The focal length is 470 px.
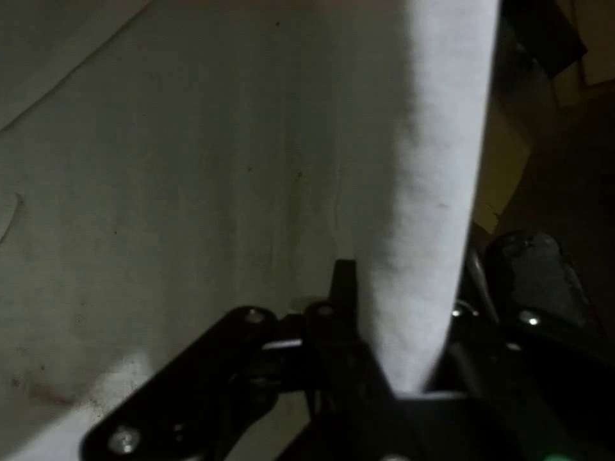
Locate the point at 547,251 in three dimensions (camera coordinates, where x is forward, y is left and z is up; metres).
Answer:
(0.445, -0.220, -0.019)

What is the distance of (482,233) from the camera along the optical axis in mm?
641

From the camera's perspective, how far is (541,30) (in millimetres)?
872

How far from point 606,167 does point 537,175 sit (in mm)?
132

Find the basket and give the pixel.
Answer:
[191,160]

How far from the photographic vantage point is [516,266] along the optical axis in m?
0.447

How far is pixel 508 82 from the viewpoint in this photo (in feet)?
3.357

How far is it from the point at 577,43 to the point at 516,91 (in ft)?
0.509

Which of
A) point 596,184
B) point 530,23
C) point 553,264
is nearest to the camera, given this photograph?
point 553,264

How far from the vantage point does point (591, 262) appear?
1.078m

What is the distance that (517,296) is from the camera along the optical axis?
0.440 m

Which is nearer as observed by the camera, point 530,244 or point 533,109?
point 530,244

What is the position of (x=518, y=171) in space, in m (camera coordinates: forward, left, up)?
(0.854, -0.372, 0.104)

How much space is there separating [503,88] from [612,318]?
0.574 meters

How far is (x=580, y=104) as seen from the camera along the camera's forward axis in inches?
39.67

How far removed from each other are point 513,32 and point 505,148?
0.839 ft

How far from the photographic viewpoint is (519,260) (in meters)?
0.448

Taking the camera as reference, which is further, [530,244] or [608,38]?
[608,38]
